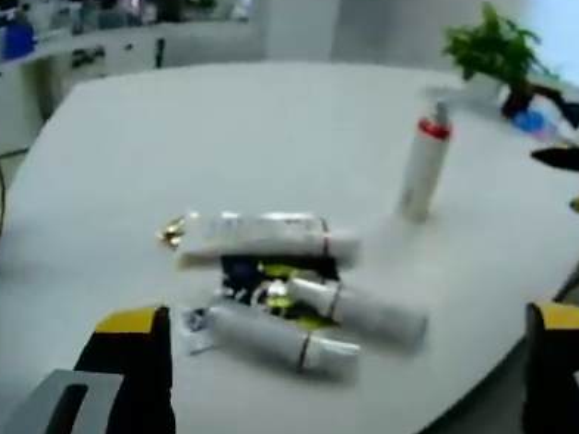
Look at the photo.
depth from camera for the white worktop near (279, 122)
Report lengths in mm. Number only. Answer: 616
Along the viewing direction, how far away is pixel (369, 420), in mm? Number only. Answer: 195
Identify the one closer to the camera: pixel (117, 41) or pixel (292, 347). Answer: pixel (292, 347)
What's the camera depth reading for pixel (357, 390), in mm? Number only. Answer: 216
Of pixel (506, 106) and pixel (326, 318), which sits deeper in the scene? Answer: pixel (506, 106)
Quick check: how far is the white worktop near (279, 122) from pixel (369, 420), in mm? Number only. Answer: 550
